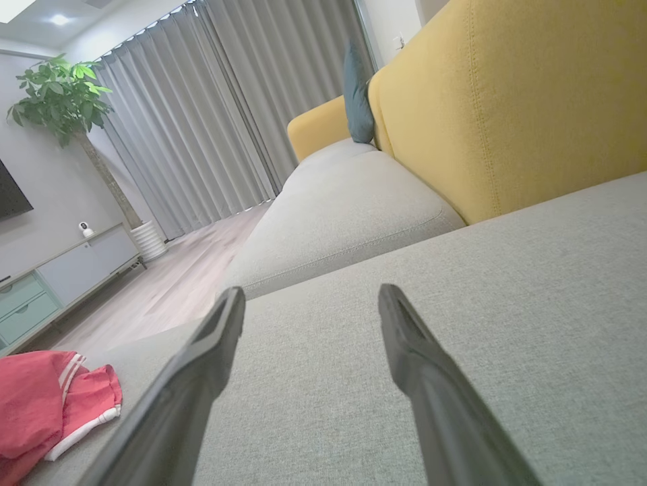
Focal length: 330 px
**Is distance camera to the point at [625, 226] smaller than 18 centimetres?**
no

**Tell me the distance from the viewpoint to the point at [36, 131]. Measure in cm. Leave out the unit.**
283.9

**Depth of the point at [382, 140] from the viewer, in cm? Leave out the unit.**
173.4

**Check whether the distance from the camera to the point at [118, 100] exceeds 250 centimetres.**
yes

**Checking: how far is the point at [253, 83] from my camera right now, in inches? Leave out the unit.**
139.9

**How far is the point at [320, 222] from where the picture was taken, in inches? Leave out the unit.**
30.1

